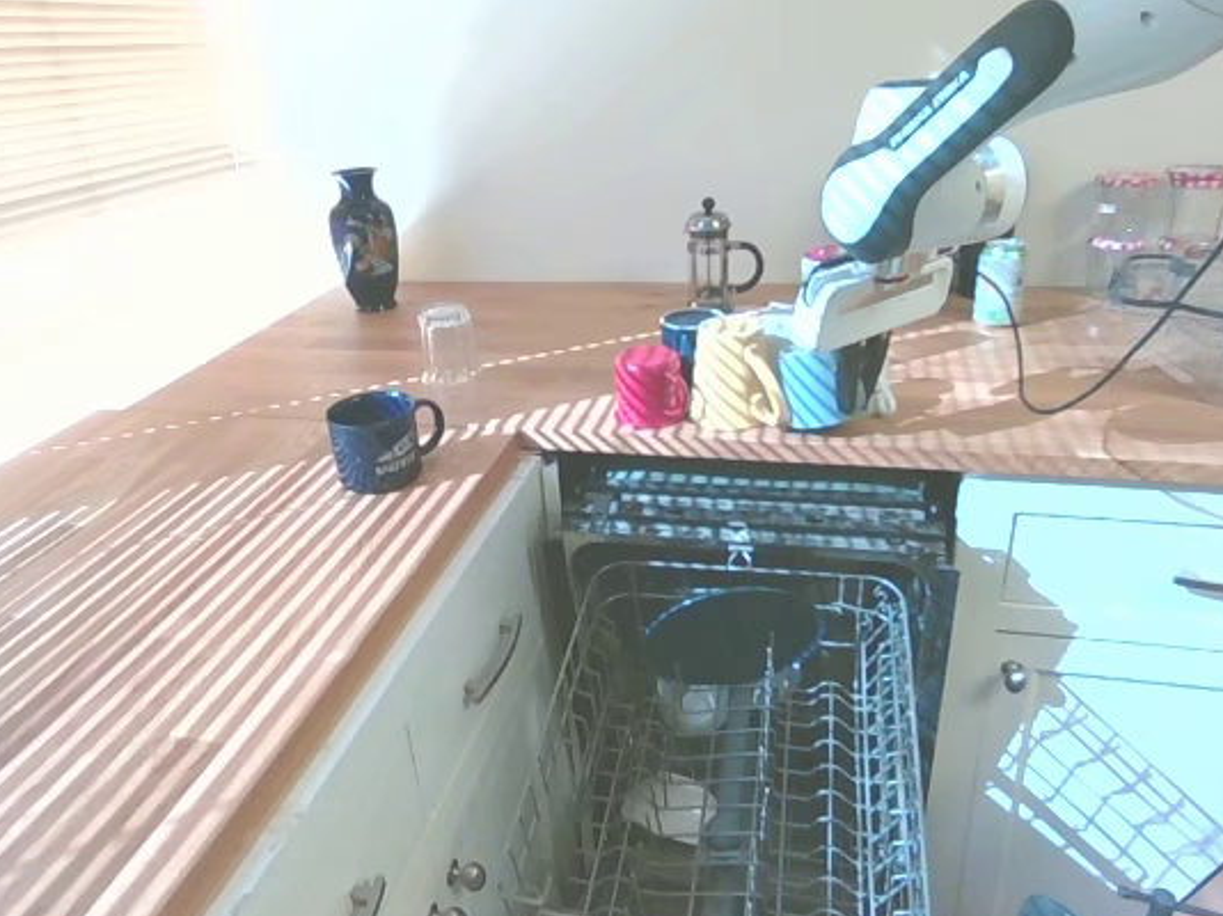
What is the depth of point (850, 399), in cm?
100.2
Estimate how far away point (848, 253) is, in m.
0.78
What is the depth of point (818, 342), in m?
0.90
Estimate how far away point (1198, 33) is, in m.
0.56
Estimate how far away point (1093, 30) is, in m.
0.58
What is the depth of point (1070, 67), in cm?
59.6
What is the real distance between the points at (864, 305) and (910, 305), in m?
0.07
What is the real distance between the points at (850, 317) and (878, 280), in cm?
4.4
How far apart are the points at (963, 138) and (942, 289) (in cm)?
34.5
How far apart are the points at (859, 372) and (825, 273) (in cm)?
14.1
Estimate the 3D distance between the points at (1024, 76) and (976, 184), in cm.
15.4
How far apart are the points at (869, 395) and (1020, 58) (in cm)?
45.3
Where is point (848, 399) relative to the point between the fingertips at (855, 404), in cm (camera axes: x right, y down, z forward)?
-1.0, -0.5, -0.7
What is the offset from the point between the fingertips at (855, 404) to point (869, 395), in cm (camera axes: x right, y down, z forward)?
1.1, -1.0, -1.3
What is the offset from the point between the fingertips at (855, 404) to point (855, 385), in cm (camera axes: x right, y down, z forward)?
-0.9, -2.0, -2.9
